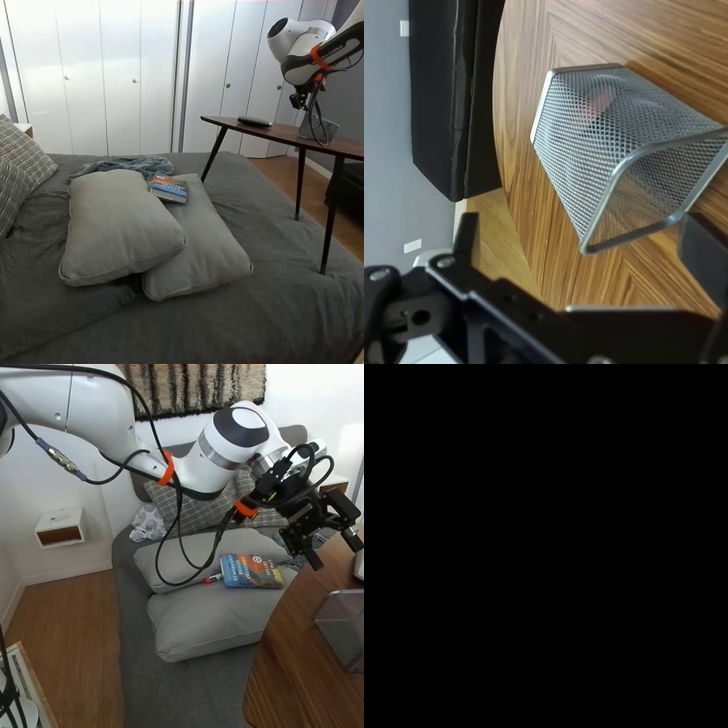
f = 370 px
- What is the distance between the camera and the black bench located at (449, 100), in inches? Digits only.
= 65.3
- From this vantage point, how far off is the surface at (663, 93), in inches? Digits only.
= 10.5
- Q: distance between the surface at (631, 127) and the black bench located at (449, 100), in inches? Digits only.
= 60.9
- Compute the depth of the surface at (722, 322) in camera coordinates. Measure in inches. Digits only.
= 3.3
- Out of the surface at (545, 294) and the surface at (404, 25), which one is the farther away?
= surface at (404, 25)
